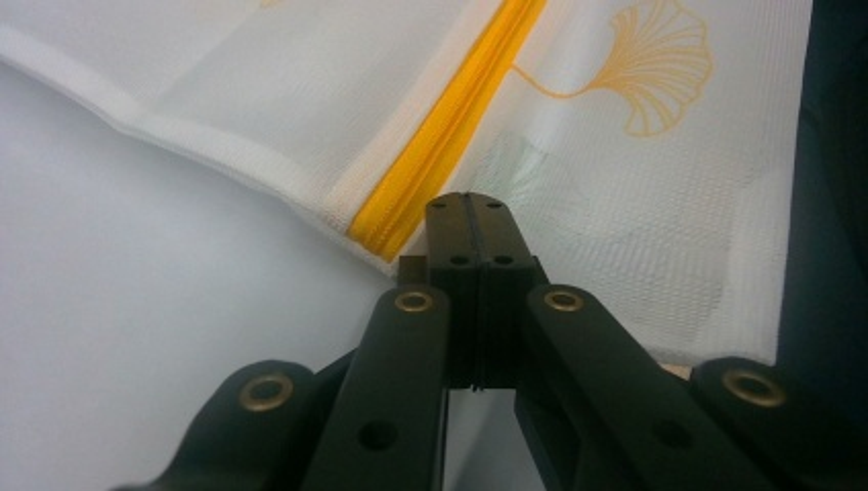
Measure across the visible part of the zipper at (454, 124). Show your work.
Real size ≈ 1.3 cm
Opposite edges: (430, 108), (471, 136)
Size in pixels = √((471 − 430)² + (136 − 108)²) = 50 px
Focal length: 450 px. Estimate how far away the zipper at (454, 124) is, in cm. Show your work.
Distance = focal length × real size ÷ size in pixels = 450 × 1.3 ÷ 50 = 11.7 cm
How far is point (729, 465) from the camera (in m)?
0.046
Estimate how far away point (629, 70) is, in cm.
12.8
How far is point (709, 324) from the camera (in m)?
0.089
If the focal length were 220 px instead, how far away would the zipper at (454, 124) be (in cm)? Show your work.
Distance = focal length × real size ÷ size in pixels = 220 × 1.3 ÷ 50 = 5.7 cm
